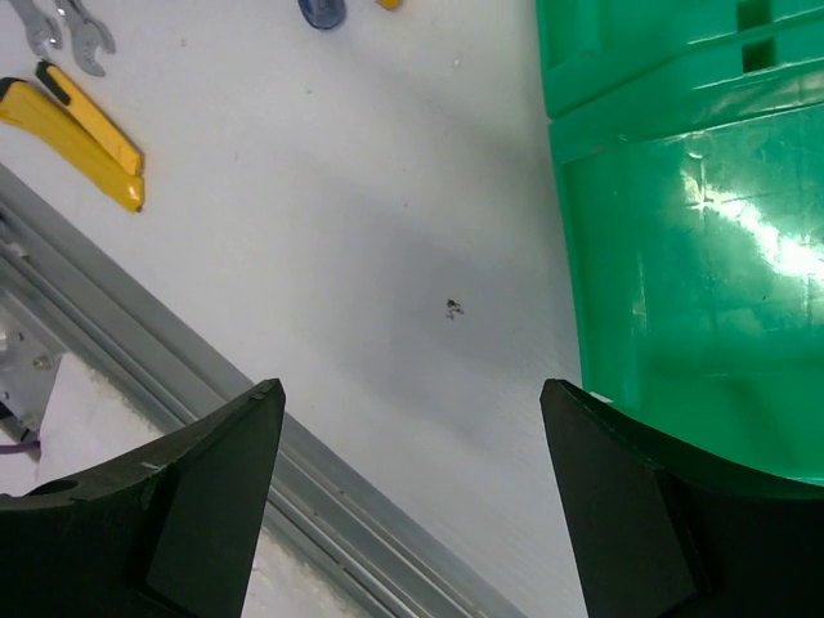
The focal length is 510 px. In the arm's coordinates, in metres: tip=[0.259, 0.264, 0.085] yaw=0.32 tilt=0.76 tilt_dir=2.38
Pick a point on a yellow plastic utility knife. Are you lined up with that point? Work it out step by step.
Yellow plastic utility knife: at (27, 108)
Spot straight below the gripper: (498, 325)
Gap right in the image ≈ -0.299 m
Gap up in the image ≈ 0.120 m
Image right, in the arm's axes = (cos(yaw), sin(yaw)) = (cos(0.32), sin(0.32)) = (0.949, 0.315)
Image up, in the arm's axes = (-sin(yaw), cos(yaw)) = (-0.315, 0.949)
Move = gap right × image right + gap up × image up = -0.299 × (0.949, 0.315) + 0.120 × (-0.315, 0.949) = (-0.322, 0.020) m
Goal = tip + move = (0.259, 0.264) + (-0.322, 0.020) = (-0.063, 0.284) m
Distance to move = √((-0.322)² + 0.020²) = 0.323 m
Lined up (within 0.02 m)? 0.323 ≥ 0.02, so no
